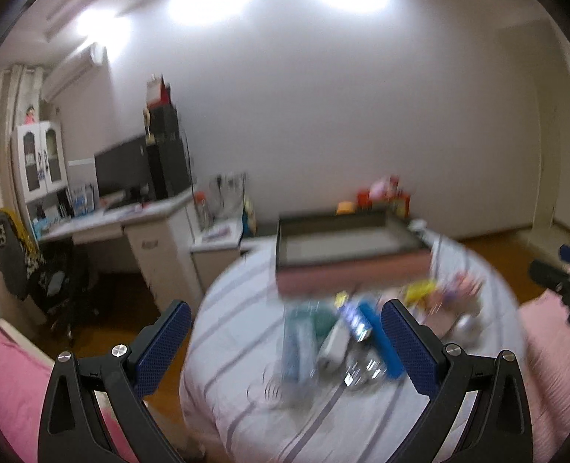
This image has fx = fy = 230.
In camera coordinates, the white cylinder located at (x=335, y=347) has a depth of 20.7 cm.
The actual distance between the striped cloth located at (x=253, y=380) and the white cylinder located at (x=335, y=347) is close to 9.7 cm.
In this image, the depth of the striped cloth located at (x=253, y=380) is roughly 21.0 cm.
Weighing point (x=435, y=135) against point (x=145, y=119) for camera distance, the nearer is point (x=145, y=119).
From the look of it, point (x=322, y=351) is 20.4 cm from the camera.
Measured from the camera, point (x=425, y=166) is 141.7 cm away.
From where the picture was taken, point (x=347, y=249) is about 46.4 cm away.
Depth comparison of point (x=237, y=256) and point (x=199, y=331): the farther is point (x=237, y=256).
